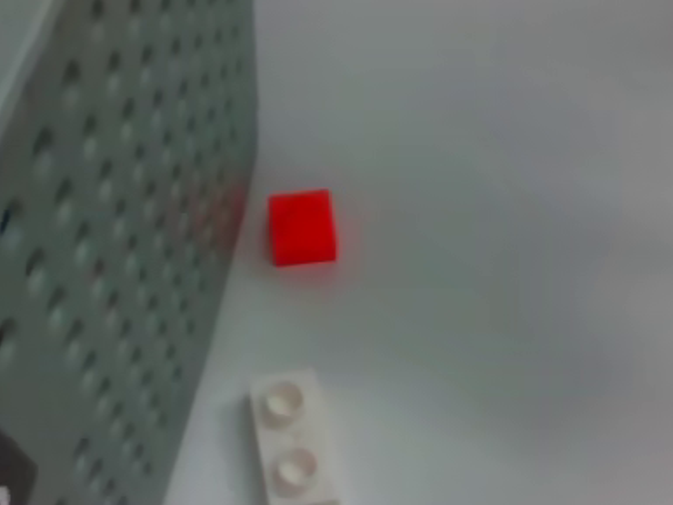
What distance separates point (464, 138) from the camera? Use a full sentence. Point (464, 138) has a depth from the camera of 0.286 metres.
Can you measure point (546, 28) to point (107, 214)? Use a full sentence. The Euclidean distance from point (546, 28) to point (107, 214) measures 0.187 metres.
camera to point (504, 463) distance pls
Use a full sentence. Point (504, 463) lies at roughly 0.241 metres from the camera.
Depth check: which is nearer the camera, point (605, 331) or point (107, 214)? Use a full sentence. Out of point (605, 331) and point (107, 214), closest to the camera is point (107, 214).
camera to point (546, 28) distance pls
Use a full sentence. The estimated depth of point (546, 28) from the camera is 0.304 metres.
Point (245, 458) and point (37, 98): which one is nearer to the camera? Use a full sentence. Of point (245, 458) and point (37, 98), nearest the camera position is point (37, 98).
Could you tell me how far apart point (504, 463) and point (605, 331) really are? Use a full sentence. The straight-line distance between point (504, 463) and point (605, 331) is 0.042 metres.
